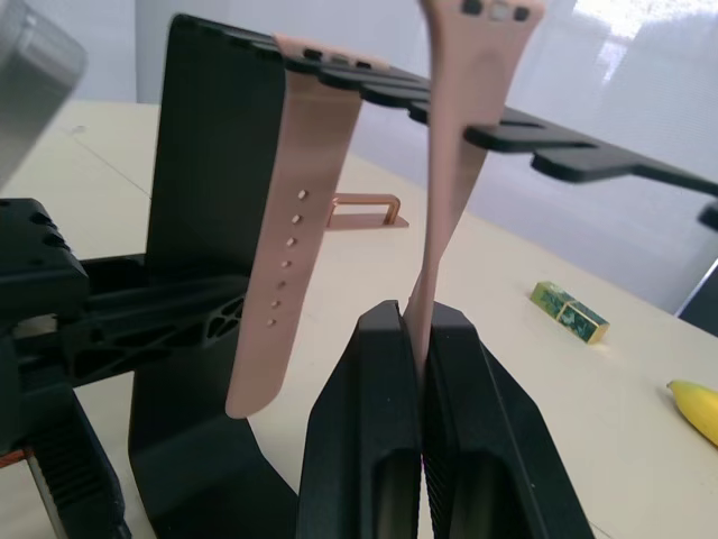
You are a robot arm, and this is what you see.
- What's the camera's distance to the spot at column 217, row 329?
- 12.5 centimeters
- What's the camera's distance to the spot at column 281, row 474?
- 19.7 centimeters
- What's the camera's distance to the spot at column 468, row 399?
- 6.3 centimeters
- What's the camera's distance to the spot at column 406, row 182?
- 68.2 centimeters
